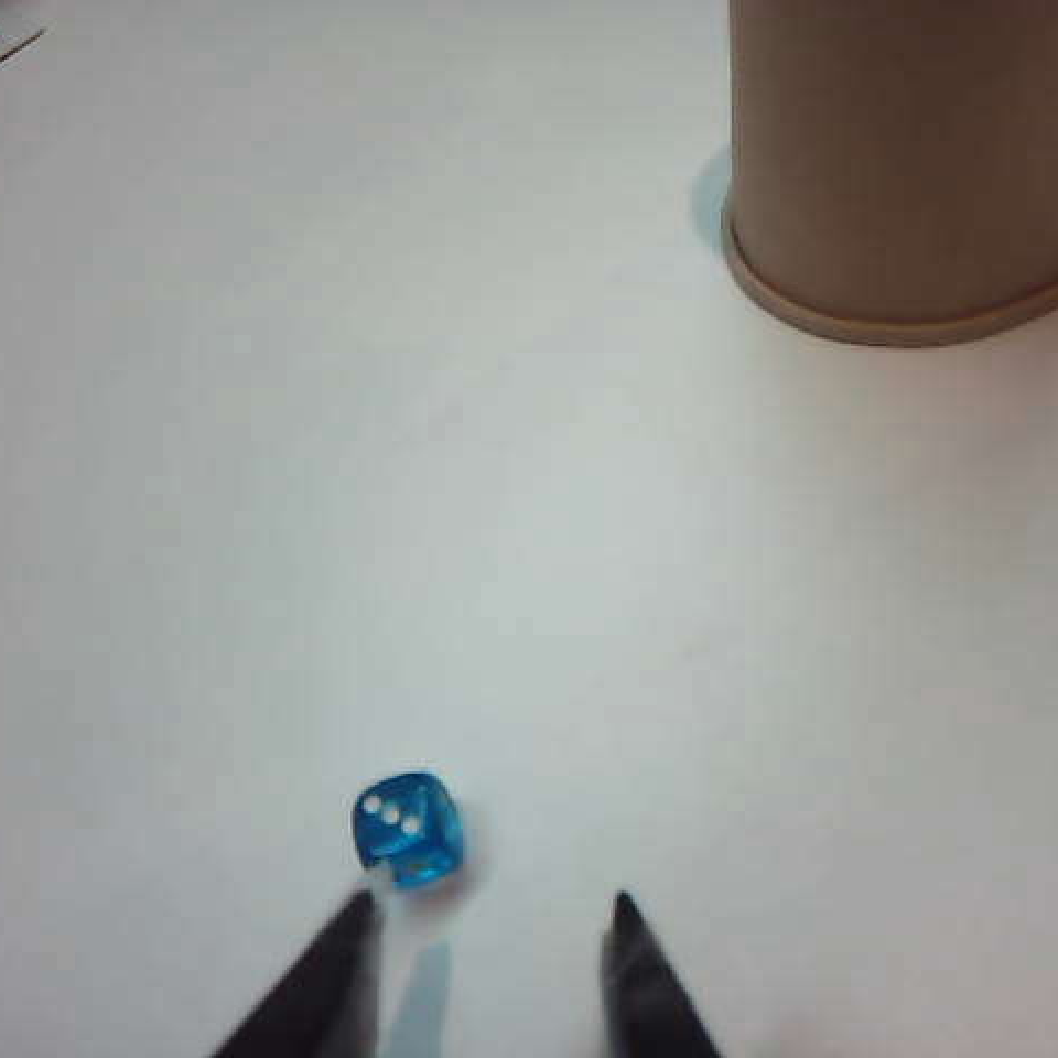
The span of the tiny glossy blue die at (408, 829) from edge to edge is 15 millimeters.
